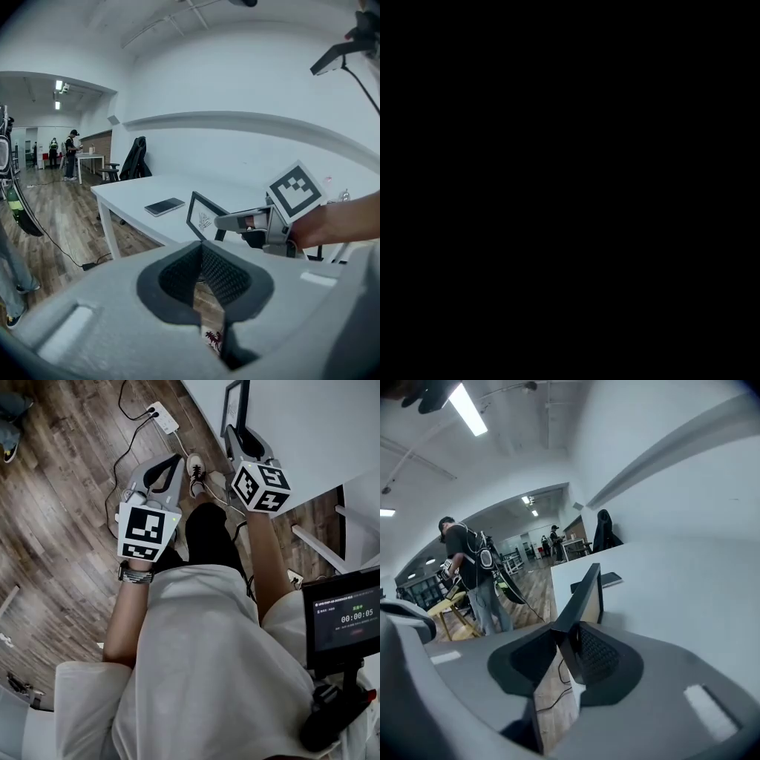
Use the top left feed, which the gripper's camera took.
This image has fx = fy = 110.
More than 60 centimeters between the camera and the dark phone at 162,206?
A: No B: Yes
A

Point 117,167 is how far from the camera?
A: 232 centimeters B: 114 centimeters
A

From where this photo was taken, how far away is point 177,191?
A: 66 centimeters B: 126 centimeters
A

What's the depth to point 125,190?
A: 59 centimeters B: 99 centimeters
A

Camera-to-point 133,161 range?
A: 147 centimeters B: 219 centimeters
A

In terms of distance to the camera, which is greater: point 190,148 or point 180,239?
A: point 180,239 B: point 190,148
B

